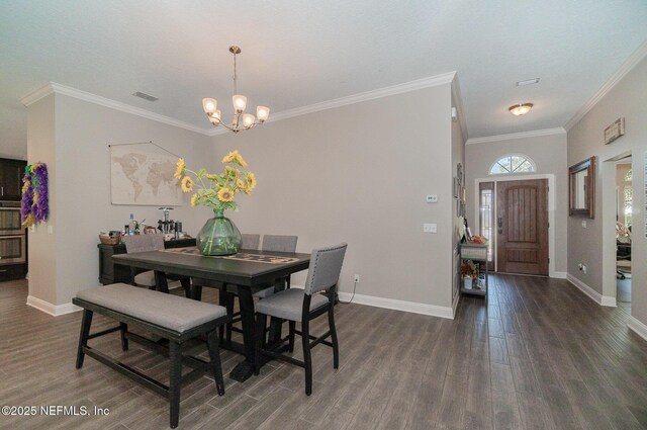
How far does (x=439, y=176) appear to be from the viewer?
346 cm

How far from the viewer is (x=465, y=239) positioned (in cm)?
477

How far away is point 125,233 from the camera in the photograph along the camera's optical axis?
165 inches

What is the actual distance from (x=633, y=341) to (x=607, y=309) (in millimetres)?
1153

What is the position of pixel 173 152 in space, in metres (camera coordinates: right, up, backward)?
(-2.62, 1.09, -4.98)

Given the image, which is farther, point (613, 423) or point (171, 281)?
point (171, 281)

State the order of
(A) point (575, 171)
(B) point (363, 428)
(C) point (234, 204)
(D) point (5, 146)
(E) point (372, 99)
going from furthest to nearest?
(D) point (5, 146) → (A) point (575, 171) → (E) point (372, 99) → (C) point (234, 204) → (B) point (363, 428)

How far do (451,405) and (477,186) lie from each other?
17.7ft

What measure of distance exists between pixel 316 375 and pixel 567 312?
346 centimetres

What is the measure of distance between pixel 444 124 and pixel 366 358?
272 centimetres

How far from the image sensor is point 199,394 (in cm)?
197

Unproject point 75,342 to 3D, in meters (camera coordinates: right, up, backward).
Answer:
(-2.43, -1.25, -2.79)

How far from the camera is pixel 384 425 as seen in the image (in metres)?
1.69

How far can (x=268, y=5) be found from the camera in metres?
2.26

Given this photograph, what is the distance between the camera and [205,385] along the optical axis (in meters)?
2.07

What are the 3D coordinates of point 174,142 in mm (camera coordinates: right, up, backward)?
(-2609, 1274, -4996)

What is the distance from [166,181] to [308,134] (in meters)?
2.57

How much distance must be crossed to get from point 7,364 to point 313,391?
8.45 ft

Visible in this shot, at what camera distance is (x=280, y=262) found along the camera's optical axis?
229 cm

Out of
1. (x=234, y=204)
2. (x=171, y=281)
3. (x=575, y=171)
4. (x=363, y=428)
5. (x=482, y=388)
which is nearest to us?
(x=363, y=428)

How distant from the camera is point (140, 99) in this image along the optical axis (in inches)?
161

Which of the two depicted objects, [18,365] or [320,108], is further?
[320,108]

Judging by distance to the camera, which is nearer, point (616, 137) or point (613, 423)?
point (613, 423)
